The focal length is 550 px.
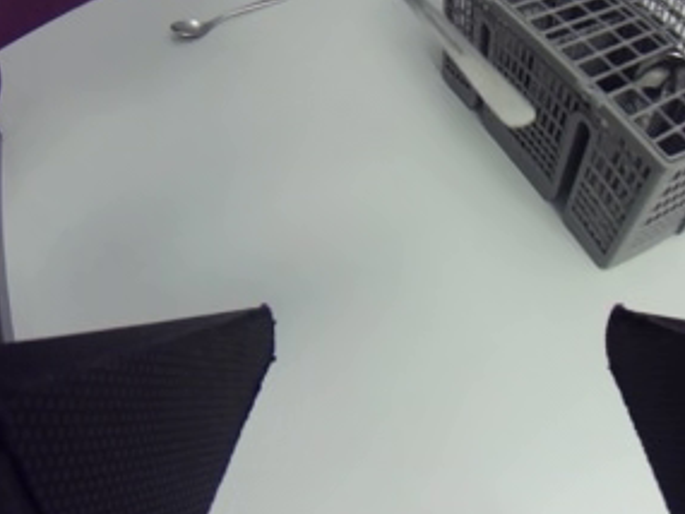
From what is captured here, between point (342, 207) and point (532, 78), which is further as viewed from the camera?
point (342, 207)

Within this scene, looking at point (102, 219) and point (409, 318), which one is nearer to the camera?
point (409, 318)

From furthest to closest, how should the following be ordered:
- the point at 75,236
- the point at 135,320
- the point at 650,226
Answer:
1. the point at 75,236
2. the point at 135,320
3. the point at 650,226

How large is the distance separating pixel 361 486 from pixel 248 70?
34.3 centimetres

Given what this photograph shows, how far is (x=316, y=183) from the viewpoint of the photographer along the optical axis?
383 millimetres

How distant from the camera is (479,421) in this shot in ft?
0.95

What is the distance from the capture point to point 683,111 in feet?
0.76

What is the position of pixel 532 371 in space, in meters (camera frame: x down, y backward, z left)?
(0.069, -0.300, -0.107)

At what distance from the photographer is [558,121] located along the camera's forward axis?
0.29m

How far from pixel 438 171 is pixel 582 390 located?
178 mm

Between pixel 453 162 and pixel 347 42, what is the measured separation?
6.37 inches

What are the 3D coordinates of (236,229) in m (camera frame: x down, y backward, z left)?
(-0.018, -0.374, 0.073)

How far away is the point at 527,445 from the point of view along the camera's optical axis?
0.918 ft

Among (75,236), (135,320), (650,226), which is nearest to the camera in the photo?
(650,226)

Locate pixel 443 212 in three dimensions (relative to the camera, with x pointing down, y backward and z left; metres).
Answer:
(-0.029, -0.358, -0.067)

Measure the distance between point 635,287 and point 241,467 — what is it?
0.867 feet

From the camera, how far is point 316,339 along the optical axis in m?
0.33

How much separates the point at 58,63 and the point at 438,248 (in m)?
0.45

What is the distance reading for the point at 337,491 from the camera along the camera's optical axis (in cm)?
28.4

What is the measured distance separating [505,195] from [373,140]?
10.6 centimetres

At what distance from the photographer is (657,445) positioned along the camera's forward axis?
0.256 feet

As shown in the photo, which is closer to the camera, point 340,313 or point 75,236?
point 340,313

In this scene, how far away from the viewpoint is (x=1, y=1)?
0.61m
